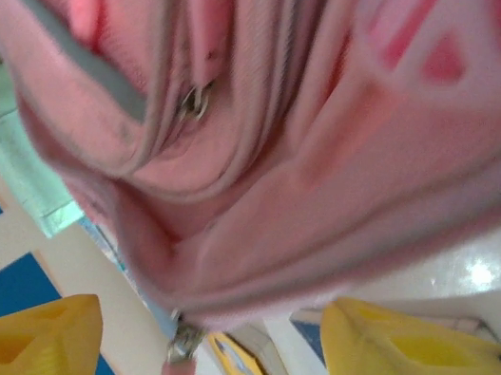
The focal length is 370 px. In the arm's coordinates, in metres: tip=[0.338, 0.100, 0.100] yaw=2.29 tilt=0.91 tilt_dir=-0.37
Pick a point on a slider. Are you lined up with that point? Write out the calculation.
Slider: pixel (182, 341)
Going straight down, the gripper lands at: (211, 312)
Error right in the picture ≈ -0.003 m
Error up in the picture ≈ -0.012 m
Picture right, in the arm's axes = (cos(yaw), sin(yaw)) = (cos(2.29), sin(2.29)) = (-0.659, 0.752)
Picture up, in the arm's axes = (-sin(yaw), cos(yaw)) = (-0.752, -0.659)
Move = error right × picture right + error up × picture up = -0.003 × (-0.659, 0.752) + (-0.012) × (-0.752, -0.659) = (0.011, 0.006) m
Goal = tip + move = (0.338, 0.100) + (0.011, 0.006) = (0.349, 0.106) m
Distance to move = √(0.011² + 0.006²) = 0.013 m
Lined up (within 0.02 m)? 0.013 < 0.02, so yes
